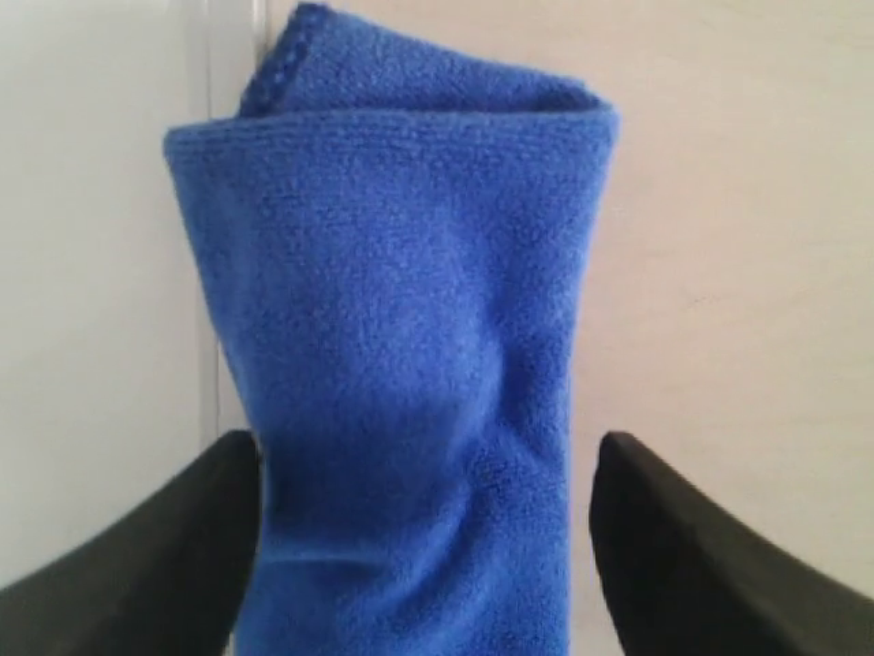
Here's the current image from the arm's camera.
Does the hand have to go higher or lower in its camera image to point at the blue cloth at [410, 272]?
up

Work out how far left or right the blue cloth at [410, 272] is from the claw.
left: 4 mm

Along the line the hand is pointing, how far ahead of the fingertips does the blue cloth at [410, 272] lie?
13 mm

